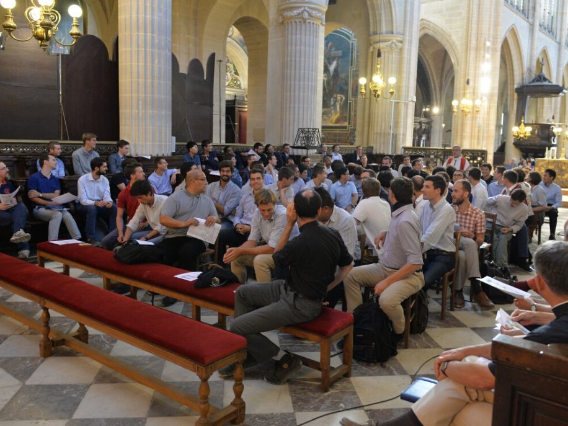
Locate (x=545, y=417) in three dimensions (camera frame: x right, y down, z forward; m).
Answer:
(0.96, 0.75, 1.75)

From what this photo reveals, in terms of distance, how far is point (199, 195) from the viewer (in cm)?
508

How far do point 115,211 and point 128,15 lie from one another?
345 cm

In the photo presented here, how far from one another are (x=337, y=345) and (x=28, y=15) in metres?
6.51

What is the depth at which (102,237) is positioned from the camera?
275 inches

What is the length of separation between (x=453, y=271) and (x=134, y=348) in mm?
2965

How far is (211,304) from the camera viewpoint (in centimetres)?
360

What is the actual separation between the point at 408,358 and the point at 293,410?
1.20 metres

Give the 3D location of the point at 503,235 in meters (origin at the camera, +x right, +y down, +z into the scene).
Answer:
(2.73, 0.28, 5.85)

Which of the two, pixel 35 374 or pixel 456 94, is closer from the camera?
pixel 35 374

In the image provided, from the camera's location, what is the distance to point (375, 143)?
50.5ft

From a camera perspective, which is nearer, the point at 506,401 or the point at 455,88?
the point at 506,401

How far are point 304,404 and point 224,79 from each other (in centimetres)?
1417

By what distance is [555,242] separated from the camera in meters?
2.02

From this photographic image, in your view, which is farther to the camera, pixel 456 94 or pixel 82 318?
pixel 456 94

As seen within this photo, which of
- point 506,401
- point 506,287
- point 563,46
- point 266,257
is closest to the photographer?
point 506,401

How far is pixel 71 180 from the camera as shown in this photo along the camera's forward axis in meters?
7.01

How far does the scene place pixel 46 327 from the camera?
3530mm

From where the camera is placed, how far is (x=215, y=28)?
15.0 m

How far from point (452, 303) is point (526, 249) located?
2.47 m

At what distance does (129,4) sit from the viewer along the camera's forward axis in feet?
26.1

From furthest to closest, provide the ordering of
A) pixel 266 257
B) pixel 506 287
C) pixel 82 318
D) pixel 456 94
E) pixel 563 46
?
pixel 563 46 > pixel 456 94 > pixel 266 257 > pixel 82 318 > pixel 506 287

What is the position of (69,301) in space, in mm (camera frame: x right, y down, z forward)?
(-1465, 599, 3297)
